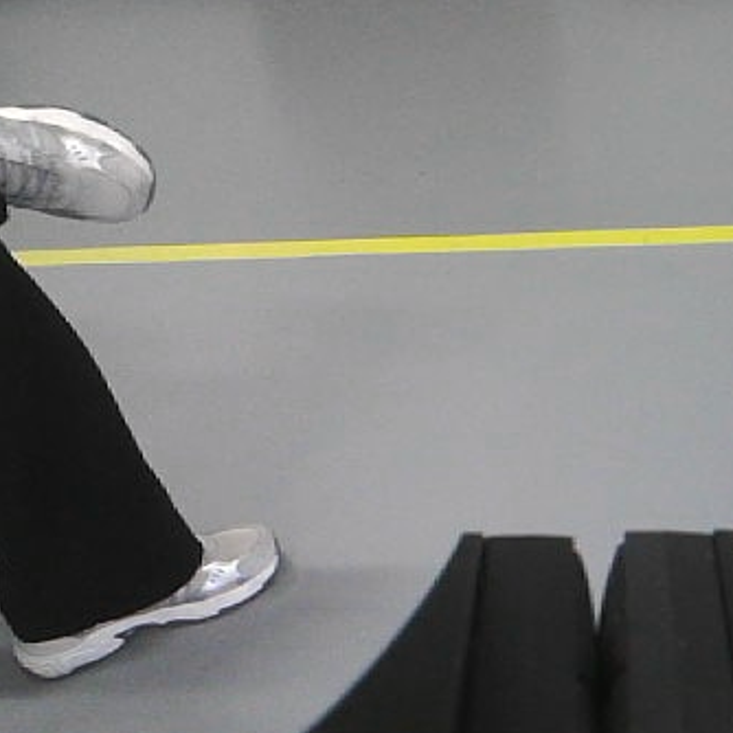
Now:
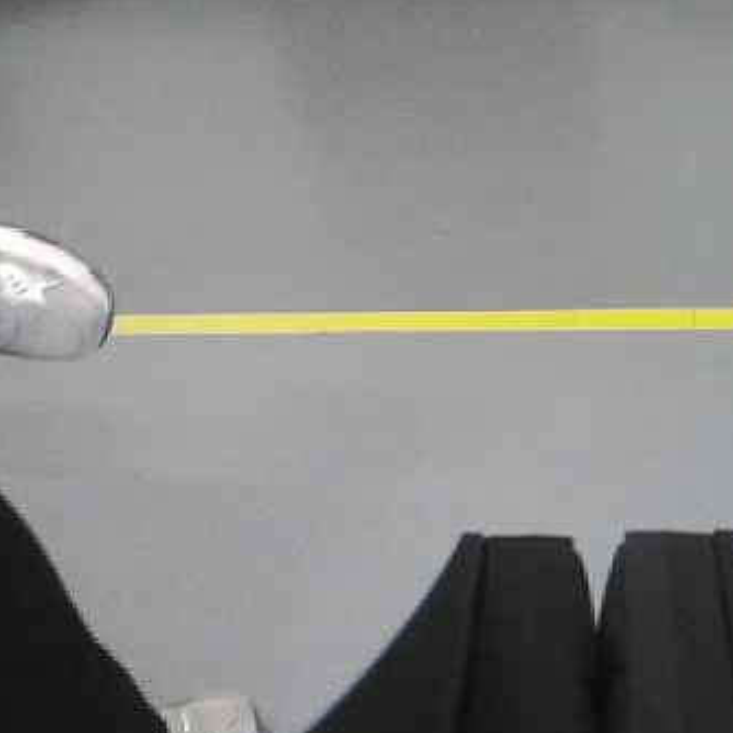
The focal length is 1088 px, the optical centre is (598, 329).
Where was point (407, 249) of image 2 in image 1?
[387, 187]
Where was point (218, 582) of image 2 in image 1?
[233, 452]
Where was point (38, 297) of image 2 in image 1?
[96, 164]
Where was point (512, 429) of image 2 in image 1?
[486, 327]
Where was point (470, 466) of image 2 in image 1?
[451, 356]
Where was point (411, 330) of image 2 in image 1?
[394, 252]
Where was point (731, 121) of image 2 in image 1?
[680, 75]
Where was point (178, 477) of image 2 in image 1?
[191, 374]
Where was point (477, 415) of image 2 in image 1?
[455, 318]
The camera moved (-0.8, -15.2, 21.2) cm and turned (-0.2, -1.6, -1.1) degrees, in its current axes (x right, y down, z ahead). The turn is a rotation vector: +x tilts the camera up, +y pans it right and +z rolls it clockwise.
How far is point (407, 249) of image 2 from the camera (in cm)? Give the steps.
Same point in image 1: (387, 187)
Lens distortion: small
Without the rotation = (387, 187) rotated by (0.2, 1.6, 1.1) degrees = (421, 180)
Shift in y = 180 - 249 = -69 px
Pixels from centre = 180 - 329 = -149 px
Depth = (focal length * move down - pixels from centre * move ahead) / shift = (1088 * (-15.2) - (-149) * 21.2) / (-69) = (-16537.6 - (-3158.8)) / (-69) = -13378.8 / (-69) = 193.9 cm
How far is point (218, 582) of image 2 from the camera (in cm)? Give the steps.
Same point in image 1: (233, 452)
Lens distortion: small
Without the rotation = (233, 452) rotated by (0.2, 1.6, 1.1) degrees = (264, 440)
Shift in y = 440 - 582 = -142 px
Pixels from centre = 440 - 329 = 111 px
Depth = (focal length * move down - pixels from centre * move ahead) / shift = (1088 * (-15.2) - 111 * 21.2) / (-142) = (-16537.6 - 2353.2) / (-142) = -18890.8 / (-142) = 133.0 cm
